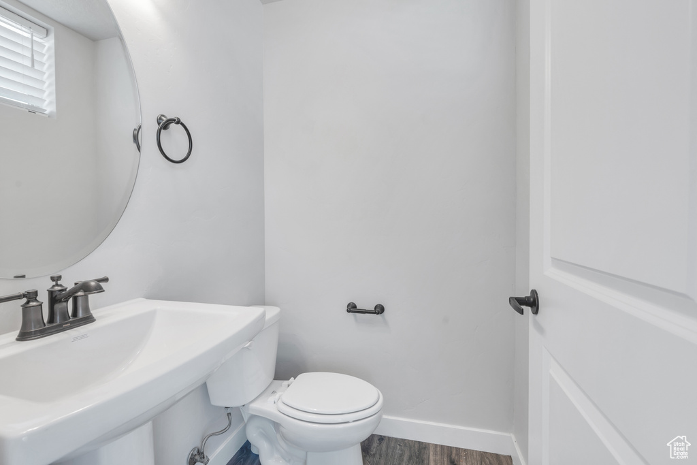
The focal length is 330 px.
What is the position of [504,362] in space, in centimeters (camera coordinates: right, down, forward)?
(76, 64, 160)

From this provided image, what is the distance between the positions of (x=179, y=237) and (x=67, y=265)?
412mm

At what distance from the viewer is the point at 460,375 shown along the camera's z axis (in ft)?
5.42

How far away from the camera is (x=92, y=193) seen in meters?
0.98

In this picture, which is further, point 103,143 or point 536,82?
point 103,143

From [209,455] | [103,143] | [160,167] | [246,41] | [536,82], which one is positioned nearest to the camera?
[536,82]

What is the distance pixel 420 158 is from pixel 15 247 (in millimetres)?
1534

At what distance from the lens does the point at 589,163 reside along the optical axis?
1.68ft

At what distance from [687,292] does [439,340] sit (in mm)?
1452

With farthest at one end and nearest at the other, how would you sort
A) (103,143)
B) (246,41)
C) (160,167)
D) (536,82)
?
(246,41)
(160,167)
(103,143)
(536,82)

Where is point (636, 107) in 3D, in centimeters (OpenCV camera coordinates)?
(34, -15, 39)

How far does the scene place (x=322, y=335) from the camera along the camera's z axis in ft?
5.98

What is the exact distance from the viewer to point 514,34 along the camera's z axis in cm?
155

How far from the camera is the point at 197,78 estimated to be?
1.38 metres

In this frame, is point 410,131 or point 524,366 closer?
point 524,366

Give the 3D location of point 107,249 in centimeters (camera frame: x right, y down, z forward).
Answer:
(-75, 5, 102)

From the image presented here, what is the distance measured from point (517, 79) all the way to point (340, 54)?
90cm

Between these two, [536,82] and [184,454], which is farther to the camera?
[184,454]

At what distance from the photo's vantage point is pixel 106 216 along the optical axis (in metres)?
1.01

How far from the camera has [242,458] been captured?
5.16 ft

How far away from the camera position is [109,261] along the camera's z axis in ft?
3.35

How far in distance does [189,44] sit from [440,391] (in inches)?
77.6

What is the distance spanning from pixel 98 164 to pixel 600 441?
4.40ft
